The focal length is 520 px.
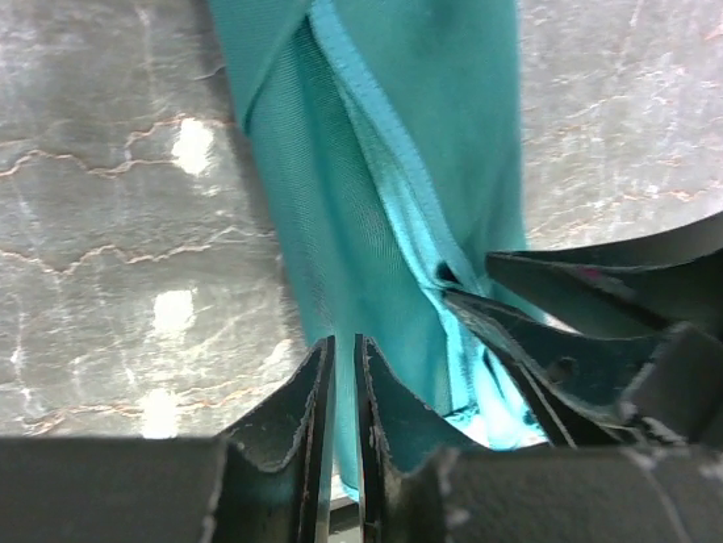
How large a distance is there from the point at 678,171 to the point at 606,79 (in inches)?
3.70

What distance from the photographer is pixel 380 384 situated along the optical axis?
10.8 centimetres

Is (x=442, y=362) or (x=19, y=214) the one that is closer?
(x=19, y=214)

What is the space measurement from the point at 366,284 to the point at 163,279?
69 mm

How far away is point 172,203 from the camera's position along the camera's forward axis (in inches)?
5.44

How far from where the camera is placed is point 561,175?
0.22m

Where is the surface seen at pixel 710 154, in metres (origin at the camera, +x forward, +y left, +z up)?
(0.280, -0.187, 0.063)

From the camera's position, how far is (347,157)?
0.16 metres

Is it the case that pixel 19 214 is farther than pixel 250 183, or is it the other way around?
pixel 250 183

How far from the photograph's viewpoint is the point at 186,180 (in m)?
0.14

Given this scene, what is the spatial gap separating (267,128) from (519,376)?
0.11 meters

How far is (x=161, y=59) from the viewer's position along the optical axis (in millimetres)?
122

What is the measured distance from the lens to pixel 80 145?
12.1 cm

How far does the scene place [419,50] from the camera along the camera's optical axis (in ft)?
0.52

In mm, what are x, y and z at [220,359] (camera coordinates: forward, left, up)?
(168, 47, -29)

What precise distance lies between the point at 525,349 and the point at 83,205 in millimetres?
124

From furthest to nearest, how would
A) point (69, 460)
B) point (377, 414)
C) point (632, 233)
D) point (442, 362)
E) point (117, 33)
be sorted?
point (632, 233)
point (442, 362)
point (117, 33)
point (377, 414)
point (69, 460)

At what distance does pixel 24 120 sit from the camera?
0.370 ft

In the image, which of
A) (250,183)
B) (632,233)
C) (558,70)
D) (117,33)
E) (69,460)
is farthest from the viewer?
(632,233)

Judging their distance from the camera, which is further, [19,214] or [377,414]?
[19,214]

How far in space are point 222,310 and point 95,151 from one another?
0.06m

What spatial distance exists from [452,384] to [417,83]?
128 millimetres

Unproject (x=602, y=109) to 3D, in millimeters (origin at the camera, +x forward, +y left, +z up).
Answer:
(217, -100, 67)
